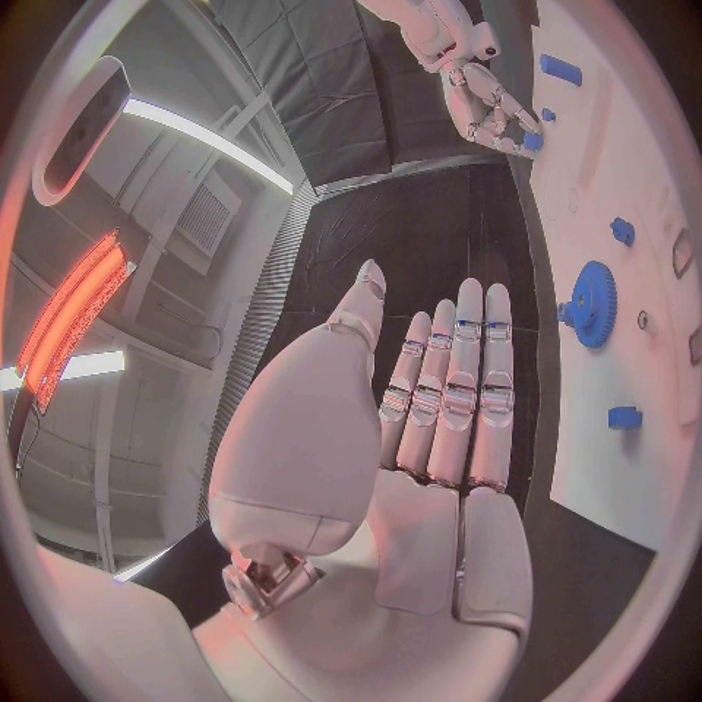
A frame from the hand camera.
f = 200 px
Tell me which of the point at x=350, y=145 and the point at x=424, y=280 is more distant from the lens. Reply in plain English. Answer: That's the point at x=350, y=145.
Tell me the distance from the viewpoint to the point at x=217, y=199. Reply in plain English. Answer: Looks like 1.6 metres.
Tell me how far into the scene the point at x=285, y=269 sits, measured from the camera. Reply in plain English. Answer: About 1.3 metres from the camera.
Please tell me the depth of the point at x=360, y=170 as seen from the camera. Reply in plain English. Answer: Depth: 1.0 metres.
